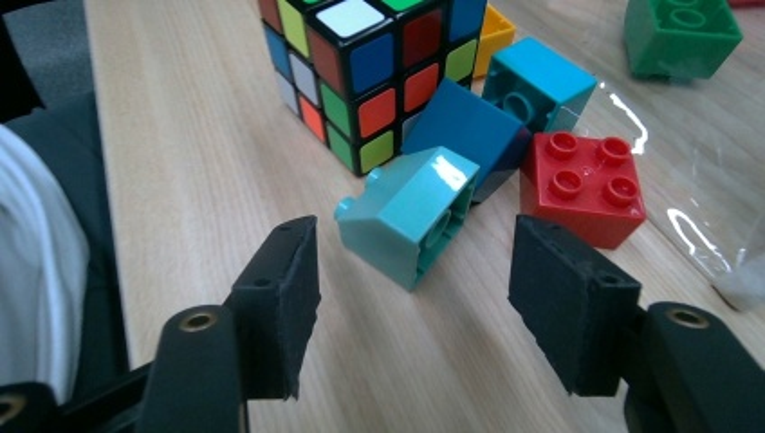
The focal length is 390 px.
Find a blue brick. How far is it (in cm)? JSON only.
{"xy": [464, 127], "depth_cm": 12.7}
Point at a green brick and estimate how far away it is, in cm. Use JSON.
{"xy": [681, 35], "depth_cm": 15.7}
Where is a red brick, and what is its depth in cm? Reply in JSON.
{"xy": [585, 184], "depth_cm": 12.2}
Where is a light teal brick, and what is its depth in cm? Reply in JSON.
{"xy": [410, 217], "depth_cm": 10.2}
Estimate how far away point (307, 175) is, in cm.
15.0
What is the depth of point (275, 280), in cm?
6.7
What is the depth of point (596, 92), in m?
0.172
